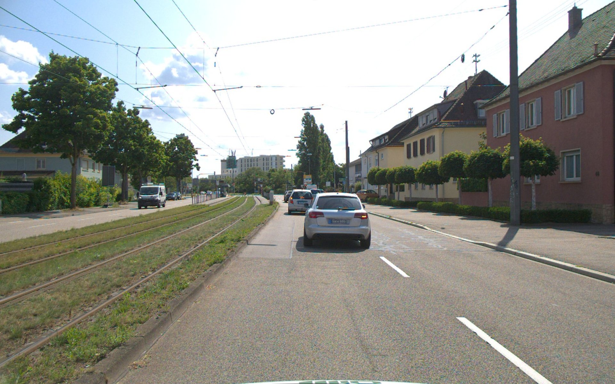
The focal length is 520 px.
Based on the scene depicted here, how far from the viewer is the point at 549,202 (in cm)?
2656

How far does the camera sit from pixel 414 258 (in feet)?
39.5

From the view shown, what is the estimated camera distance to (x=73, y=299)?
7311 millimetres

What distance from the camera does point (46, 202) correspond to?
1678 inches

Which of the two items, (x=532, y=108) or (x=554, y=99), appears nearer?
(x=554, y=99)

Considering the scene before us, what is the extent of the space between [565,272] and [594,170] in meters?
15.0

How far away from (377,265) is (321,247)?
10.4ft

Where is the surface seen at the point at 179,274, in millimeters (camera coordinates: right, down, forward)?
(-2331, 1424, 9064)

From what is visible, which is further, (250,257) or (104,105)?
(104,105)

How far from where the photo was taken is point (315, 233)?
43.5 feet

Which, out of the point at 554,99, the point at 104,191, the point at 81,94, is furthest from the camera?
the point at 104,191

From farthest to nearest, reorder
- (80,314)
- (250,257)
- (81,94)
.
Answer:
(81,94)
(250,257)
(80,314)

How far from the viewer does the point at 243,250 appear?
1293 cm

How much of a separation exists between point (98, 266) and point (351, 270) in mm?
5123

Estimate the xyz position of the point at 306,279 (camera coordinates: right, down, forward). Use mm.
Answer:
(-108, 1499, 8986)

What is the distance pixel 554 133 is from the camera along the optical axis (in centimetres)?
2608

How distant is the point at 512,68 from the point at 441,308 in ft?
59.1

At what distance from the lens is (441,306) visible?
7.11 m

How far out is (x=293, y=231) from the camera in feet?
62.7

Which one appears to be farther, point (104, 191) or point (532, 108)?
point (104, 191)

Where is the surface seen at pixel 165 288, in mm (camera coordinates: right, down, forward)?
(-2217, 1432, 7770)

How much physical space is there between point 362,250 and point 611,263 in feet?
18.6

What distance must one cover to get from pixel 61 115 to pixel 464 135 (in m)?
34.2
